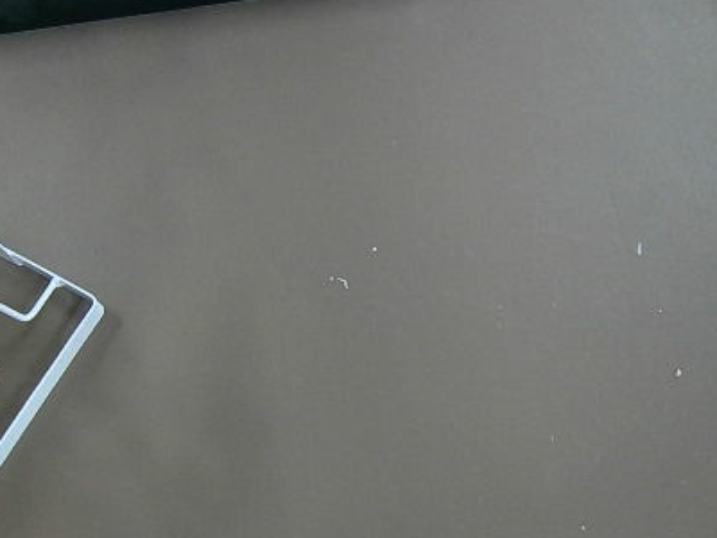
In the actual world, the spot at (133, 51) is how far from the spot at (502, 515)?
About 34 cm
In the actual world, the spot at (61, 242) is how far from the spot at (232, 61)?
About 15 cm
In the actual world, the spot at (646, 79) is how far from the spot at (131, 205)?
About 31 cm
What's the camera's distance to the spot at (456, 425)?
About 42 cm
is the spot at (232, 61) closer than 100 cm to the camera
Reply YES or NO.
YES
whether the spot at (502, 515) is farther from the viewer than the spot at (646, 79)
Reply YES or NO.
NO
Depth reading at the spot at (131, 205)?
About 47 cm
